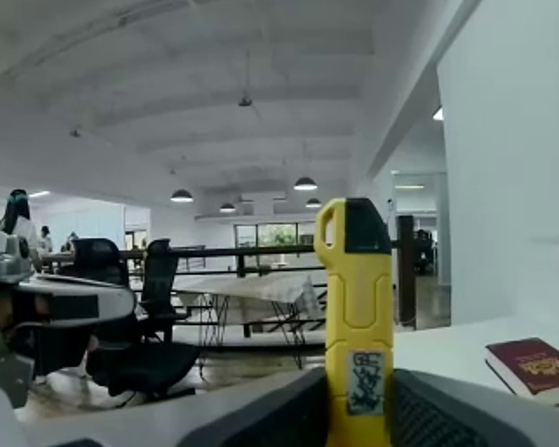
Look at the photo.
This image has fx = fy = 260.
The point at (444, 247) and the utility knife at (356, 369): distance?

560 centimeters

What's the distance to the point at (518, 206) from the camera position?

68 centimeters

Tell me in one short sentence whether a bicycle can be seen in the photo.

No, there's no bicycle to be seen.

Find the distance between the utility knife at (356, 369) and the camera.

10 centimeters

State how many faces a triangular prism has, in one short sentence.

A triangular prism has five faces.

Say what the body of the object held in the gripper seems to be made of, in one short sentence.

It seems to be made of plastic.

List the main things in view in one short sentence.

There's a yellow and black tool in a gripper, a dark red book, office chairs, tables, a railing and hanging lamps.

